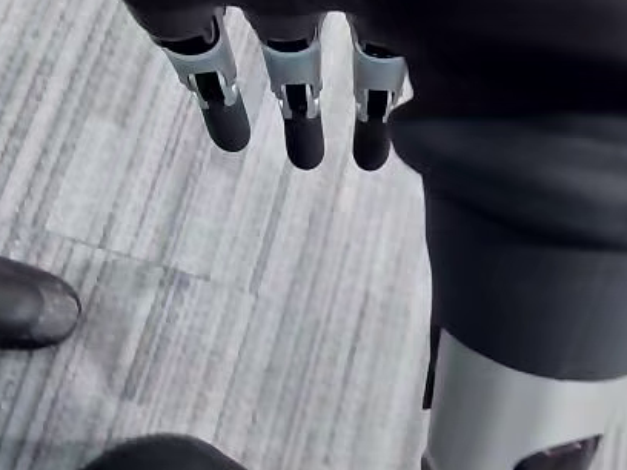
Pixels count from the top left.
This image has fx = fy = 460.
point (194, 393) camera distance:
0.47 m
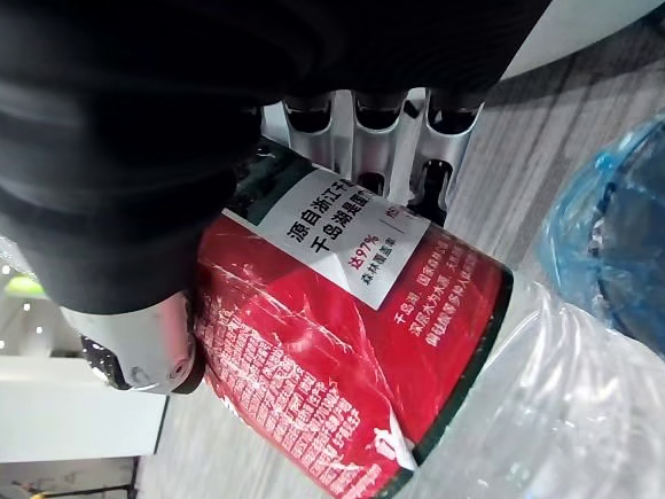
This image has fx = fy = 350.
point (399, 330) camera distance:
0.08 m
